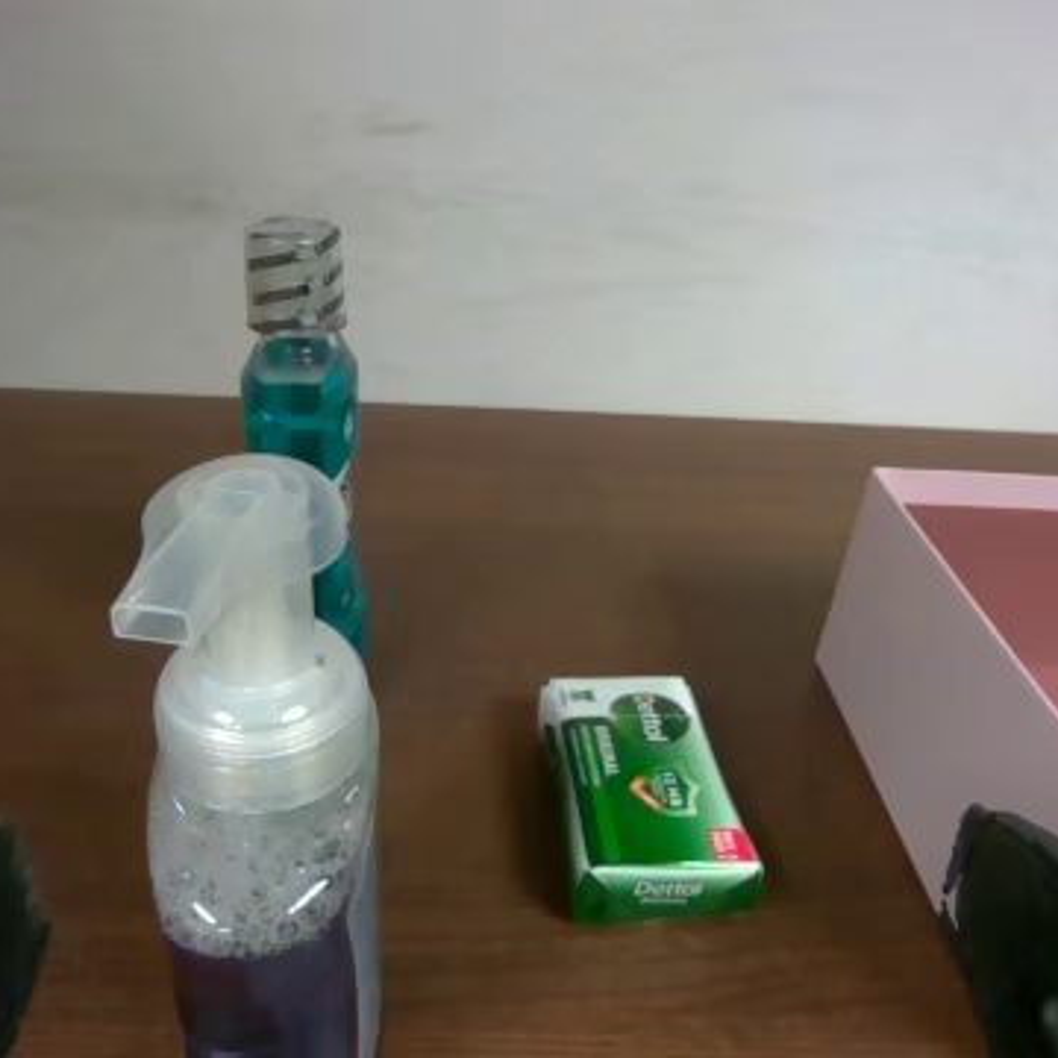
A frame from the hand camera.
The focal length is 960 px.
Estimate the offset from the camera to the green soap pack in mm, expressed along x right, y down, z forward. 46, 96, 285
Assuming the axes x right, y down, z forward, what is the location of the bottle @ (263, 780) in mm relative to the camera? -42, 43, 165
